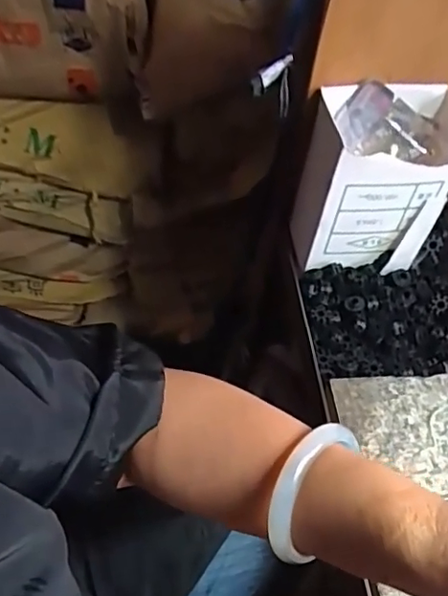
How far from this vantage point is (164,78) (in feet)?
3.21

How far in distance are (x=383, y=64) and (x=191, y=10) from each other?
0.51 meters

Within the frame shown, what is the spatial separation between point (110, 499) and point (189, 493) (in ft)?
1.07

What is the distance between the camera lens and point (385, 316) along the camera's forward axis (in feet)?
1.79

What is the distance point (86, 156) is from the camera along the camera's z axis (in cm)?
105.9

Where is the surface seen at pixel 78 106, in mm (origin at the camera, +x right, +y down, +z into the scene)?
(-246, -304, 995)

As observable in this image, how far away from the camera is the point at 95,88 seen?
0.96m

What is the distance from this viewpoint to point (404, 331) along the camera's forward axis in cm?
54.6

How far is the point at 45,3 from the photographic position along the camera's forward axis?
0.86 meters

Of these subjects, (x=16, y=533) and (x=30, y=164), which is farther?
(x=30, y=164)

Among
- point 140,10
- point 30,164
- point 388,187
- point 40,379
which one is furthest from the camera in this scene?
point 30,164

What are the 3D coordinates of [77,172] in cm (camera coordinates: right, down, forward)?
(-27.4, -21.8, 107.8)

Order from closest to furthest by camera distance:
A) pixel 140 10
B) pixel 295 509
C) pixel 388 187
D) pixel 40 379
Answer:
1. pixel 295 509
2. pixel 40 379
3. pixel 388 187
4. pixel 140 10

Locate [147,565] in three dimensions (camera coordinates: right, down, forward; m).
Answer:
(-0.077, 0.270, 0.511)

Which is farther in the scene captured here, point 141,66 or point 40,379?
point 141,66

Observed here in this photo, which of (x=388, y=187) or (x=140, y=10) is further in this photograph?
(x=140, y=10)

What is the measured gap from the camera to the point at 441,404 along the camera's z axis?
48.8 centimetres

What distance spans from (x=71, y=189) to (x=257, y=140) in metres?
0.36

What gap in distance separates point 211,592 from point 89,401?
1.055 ft

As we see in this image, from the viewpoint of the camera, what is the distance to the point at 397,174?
0.52 m

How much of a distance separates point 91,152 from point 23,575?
0.91m

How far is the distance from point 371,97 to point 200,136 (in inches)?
21.10

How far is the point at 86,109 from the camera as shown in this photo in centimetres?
99.9
